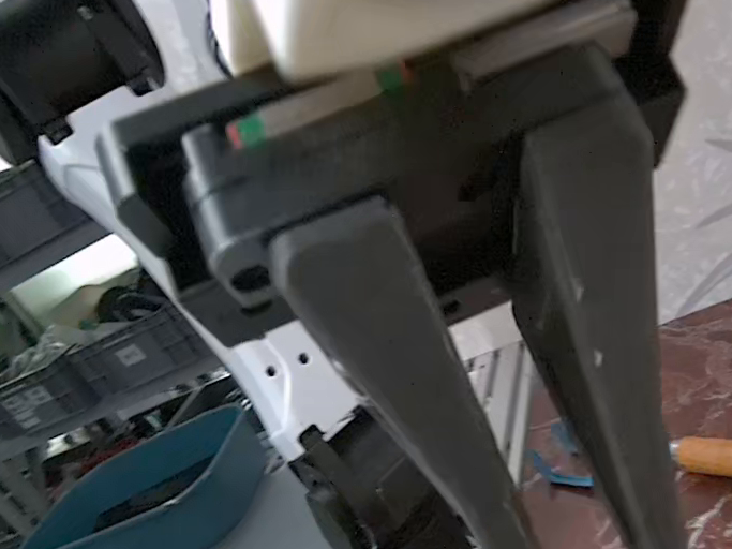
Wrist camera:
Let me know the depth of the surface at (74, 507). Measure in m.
0.830 metres.
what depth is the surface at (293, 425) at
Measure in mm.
406 millimetres.
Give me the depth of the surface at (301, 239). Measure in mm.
118 millimetres.
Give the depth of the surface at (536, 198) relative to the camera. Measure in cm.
12.3 centimetres.
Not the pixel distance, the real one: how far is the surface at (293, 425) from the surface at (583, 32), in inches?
12.2 inches.
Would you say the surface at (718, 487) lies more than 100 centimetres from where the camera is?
No.
